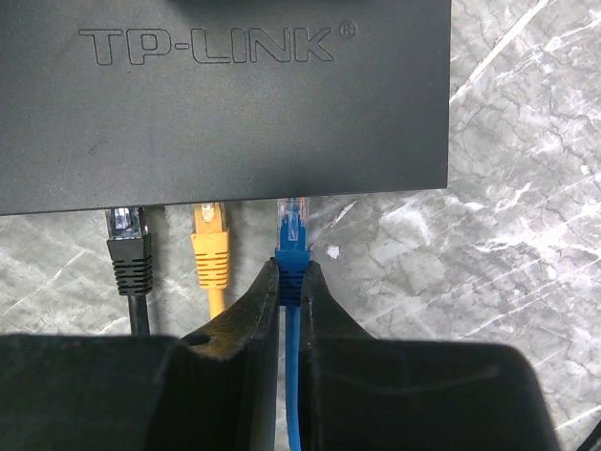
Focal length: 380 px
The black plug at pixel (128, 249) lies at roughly 13.5 centimeters from the camera.
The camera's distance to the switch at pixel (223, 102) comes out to 12.0 centimeters.
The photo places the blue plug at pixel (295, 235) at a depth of 14.0 centimeters.
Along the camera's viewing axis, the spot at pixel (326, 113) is 12.4 centimeters out.
